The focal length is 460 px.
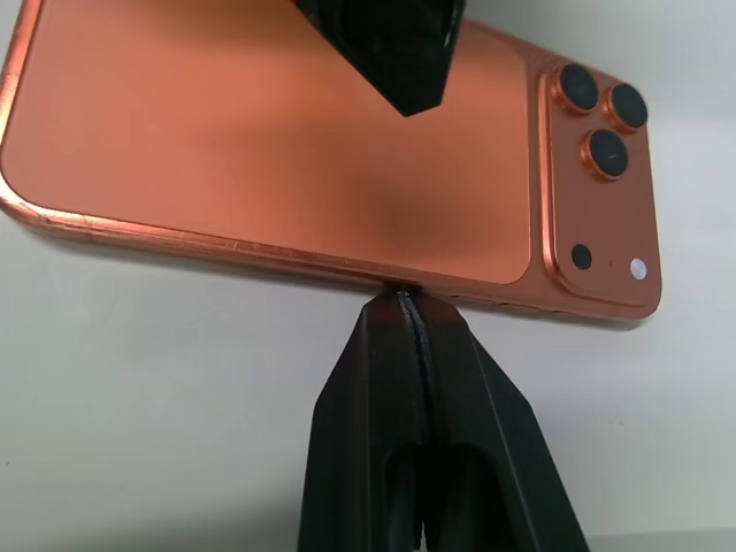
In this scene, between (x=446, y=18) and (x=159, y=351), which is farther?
(x=159, y=351)

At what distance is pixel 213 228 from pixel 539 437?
64 millimetres

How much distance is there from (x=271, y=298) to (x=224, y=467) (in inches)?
1.33

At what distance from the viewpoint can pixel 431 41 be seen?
64 millimetres

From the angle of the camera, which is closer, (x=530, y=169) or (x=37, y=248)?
(x=37, y=248)

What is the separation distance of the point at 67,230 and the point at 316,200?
44 mm

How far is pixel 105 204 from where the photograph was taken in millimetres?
79

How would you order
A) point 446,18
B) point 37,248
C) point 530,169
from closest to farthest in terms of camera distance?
point 446,18 < point 37,248 < point 530,169

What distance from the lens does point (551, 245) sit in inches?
4.16

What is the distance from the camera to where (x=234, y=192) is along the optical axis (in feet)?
0.278

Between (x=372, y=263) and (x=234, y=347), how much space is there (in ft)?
0.107

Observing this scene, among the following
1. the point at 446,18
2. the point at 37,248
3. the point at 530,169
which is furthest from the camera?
the point at 530,169

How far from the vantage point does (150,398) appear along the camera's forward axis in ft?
0.287

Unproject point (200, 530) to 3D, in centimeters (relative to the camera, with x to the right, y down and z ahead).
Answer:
(-3.0, 4.7, 8.3)

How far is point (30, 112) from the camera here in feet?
0.252

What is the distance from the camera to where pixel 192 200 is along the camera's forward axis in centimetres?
8.2

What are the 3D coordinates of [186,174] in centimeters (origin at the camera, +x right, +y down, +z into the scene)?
(-3.2, -1.9, 8.3)

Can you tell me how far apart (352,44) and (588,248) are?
8.0 centimetres

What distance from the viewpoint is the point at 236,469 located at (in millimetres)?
87

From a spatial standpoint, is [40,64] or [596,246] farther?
[596,246]

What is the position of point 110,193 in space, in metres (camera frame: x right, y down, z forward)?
(-0.044, -0.014, 0.079)

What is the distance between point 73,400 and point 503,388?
7.7cm

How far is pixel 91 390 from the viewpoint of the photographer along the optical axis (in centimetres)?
8.5
